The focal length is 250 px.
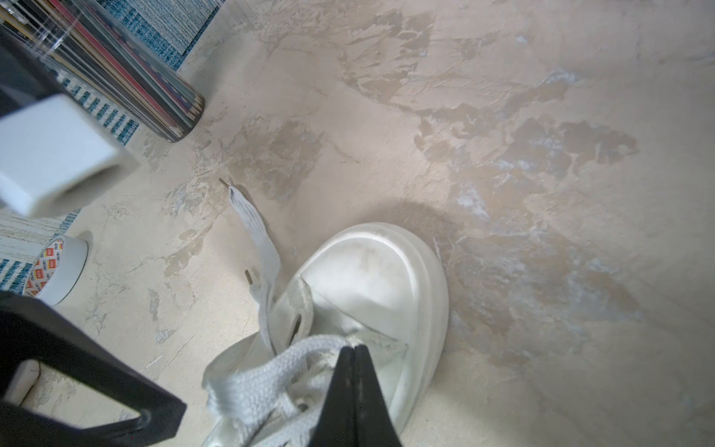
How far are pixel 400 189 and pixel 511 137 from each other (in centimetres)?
8.1

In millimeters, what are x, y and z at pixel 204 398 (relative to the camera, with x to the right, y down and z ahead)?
(-119, 132, 199)

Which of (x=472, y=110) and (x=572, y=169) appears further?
(x=472, y=110)

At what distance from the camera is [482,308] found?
0.144 m

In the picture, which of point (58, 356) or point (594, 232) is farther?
point (594, 232)

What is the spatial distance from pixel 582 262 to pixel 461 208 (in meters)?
0.067

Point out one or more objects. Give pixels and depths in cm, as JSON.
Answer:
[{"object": "tape roll", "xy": [58, 271], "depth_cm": 33.7}]

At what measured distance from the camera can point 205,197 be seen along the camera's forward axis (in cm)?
29.3

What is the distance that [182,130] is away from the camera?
1.179 feet

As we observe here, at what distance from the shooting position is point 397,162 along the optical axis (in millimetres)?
201

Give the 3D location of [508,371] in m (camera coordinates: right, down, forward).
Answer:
(0.080, 0.073, 0.130)

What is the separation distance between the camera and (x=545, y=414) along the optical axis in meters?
0.120

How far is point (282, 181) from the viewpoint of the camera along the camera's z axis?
0.815ft

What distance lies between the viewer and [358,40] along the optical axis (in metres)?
0.277

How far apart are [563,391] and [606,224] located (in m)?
0.083

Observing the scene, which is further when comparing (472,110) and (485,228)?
(472,110)

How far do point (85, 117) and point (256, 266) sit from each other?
0.527 feet

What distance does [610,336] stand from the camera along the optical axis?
0.392 ft
